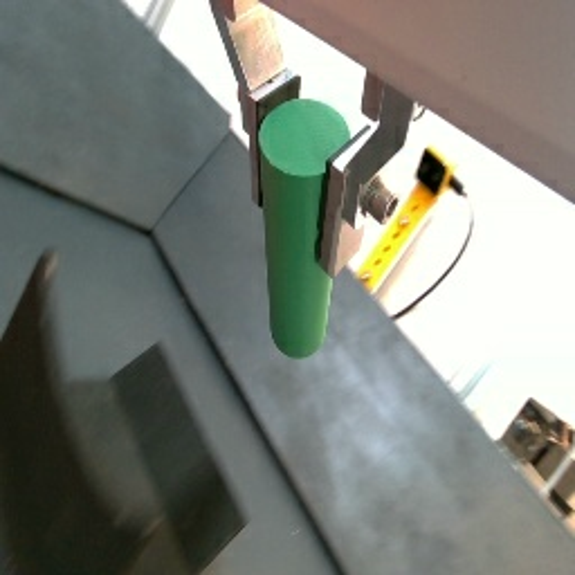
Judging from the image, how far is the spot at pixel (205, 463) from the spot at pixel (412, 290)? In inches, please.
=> approx 15.9 in
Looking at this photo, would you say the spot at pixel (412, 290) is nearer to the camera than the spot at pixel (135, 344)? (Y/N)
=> N.
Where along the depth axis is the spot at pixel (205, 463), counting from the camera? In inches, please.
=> Roughly 9.0 in.
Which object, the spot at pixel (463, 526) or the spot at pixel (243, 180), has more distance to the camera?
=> The spot at pixel (243, 180) is more distant.
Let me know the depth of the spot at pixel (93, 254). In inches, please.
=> It's 14.0 in away.
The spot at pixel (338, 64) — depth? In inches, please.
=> It's about 25.0 in away.
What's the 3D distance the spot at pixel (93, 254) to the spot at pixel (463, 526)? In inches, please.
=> About 16.3 in, straight-line.
